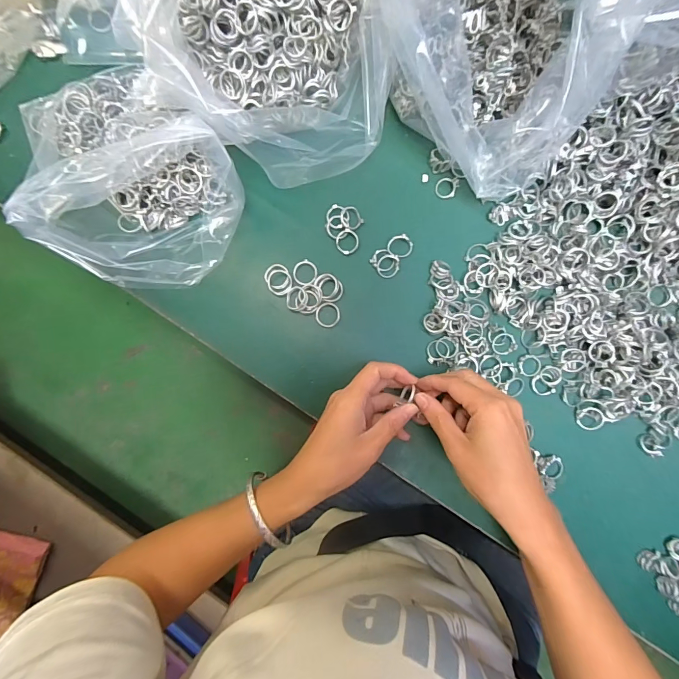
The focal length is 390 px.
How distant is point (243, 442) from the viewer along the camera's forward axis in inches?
39.76

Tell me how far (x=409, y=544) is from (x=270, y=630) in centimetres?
23.8

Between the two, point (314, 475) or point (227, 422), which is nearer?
point (314, 475)

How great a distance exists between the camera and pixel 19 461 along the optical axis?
2.760 ft

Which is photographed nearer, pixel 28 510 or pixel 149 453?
pixel 28 510

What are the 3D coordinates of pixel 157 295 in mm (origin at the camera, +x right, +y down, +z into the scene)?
(-165, -39, 349)

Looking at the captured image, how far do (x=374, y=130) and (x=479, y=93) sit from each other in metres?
0.096

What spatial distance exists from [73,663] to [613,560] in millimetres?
430

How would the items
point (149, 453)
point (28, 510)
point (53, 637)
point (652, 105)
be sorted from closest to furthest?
point (53, 637) < point (652, 105) < point (28, 510) < point (149, 453)

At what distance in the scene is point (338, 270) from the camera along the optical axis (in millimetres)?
360

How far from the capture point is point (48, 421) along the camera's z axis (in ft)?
3.456

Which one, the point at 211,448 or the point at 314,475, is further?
the point at 211,448

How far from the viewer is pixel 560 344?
1.173 ft

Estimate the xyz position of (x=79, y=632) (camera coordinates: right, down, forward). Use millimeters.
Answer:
(-144, 162, 204)

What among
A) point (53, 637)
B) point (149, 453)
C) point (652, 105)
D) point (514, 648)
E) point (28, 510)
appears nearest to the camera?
point (53, 637)

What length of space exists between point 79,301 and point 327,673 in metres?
1.134

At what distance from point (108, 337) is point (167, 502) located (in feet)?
1.590

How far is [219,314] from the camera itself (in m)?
0.354

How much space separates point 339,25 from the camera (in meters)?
0.342

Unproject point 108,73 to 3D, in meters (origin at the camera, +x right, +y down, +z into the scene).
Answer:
(-0.203, -0.232, 0.347)

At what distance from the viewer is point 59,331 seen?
41.32 inches

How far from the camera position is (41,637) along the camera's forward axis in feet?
0.661

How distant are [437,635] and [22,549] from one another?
965 mm
